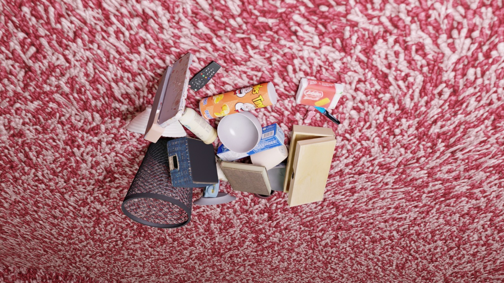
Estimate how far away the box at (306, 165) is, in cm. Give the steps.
Edge pixels: (315, 126), (302, 204)
Real span ≈ 25.0 cm
Apparent span = √((315 − 302)² + (204 − 126)²) = 79 px
Focal length ≈ 360 px
Depth = focal length × real span / apparent span = 360 × 25.0 / 79 = 113.9 cm
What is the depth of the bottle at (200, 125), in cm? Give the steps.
Edge pixels: (183, 113), (215, 139)
Real span ≈ 12.7 cm
Apparent span = √((215 − 183)² + (139 − 113)²) = 41 px
Depth = focal length × real span / apparent span = 360 × 12.7 / 41 = 111.5 cm
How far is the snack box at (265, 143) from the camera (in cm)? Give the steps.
Edge pixels: (216, 154), (283, 133)
Real span ≈ 22.6 cm
Apparent span = √((283 − 216)² + (154 − 133)²) = 70 px
Depth = focal length × real span / apparent span = 360 × 22.6 / 70 = 116.2 cm
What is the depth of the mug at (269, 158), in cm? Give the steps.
Edge pixels: (252, 163), (287, 151)
Real span ≈ 12.5 cm
Apparent span = √((287 − 252)² + (163 − 151)²) = 37 px
Depth = focal length × real span / apparent span = 360 × 12.5 / 37 = 121.6 cm
